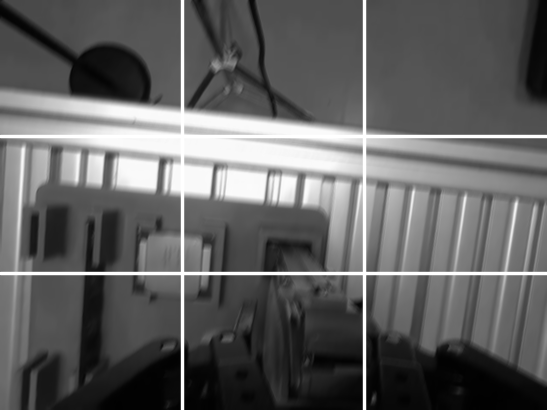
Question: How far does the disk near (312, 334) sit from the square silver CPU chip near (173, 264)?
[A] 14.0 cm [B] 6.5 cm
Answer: [A] 14.0 cm

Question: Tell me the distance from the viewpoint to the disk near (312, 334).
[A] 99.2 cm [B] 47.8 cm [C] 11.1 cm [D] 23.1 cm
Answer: [C] 11.1 cm

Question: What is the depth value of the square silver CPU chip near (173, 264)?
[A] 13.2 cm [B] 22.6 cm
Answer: [B] 22.6 cm

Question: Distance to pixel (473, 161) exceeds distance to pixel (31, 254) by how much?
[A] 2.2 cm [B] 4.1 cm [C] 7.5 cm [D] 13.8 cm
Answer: [B] 4.1 cm

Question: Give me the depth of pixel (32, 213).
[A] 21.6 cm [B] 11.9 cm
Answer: [A] 21.6 cm

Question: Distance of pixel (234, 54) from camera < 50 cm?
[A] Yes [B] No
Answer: [B] No

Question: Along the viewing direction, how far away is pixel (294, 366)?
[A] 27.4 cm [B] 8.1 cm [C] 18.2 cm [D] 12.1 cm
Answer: [D] 12.1 cm

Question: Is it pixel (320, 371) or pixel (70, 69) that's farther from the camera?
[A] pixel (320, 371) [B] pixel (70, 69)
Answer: [B] pixel (70, 69)

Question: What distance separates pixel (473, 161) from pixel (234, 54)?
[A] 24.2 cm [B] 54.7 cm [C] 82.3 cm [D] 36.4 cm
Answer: [B] 54.7 cm

